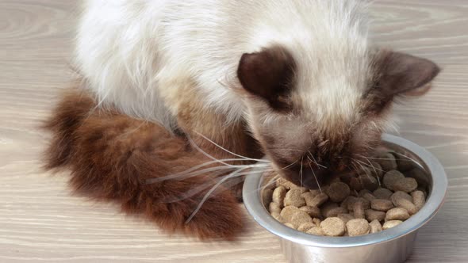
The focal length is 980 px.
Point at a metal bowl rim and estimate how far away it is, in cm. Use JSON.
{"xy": [358, 240], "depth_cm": 64.8}
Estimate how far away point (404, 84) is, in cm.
66.1
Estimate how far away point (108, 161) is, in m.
0.758
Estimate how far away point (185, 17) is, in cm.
74.0
